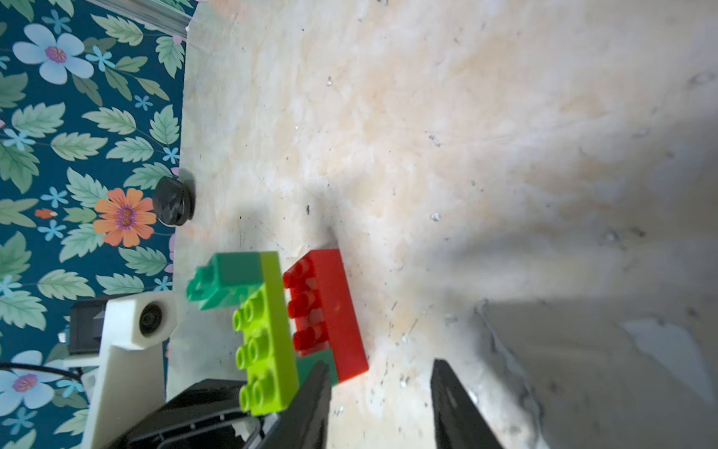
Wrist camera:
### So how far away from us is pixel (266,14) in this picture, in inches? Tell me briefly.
The camera sees pixel (266,14) at a depth of 10.5 in.

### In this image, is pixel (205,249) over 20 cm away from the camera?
yes

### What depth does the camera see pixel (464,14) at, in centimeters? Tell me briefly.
Pixel (464,14) sits 10.8 cm from the camera.

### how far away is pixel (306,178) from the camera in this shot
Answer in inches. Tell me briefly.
Pixel (306,178) lies at roughly 7.7 in from the camera.

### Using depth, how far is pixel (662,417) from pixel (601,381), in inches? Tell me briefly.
The real-world distance between pixel (662,417) and pixel (601,381) is approximately 0.5 in.

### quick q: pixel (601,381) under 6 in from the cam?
yes

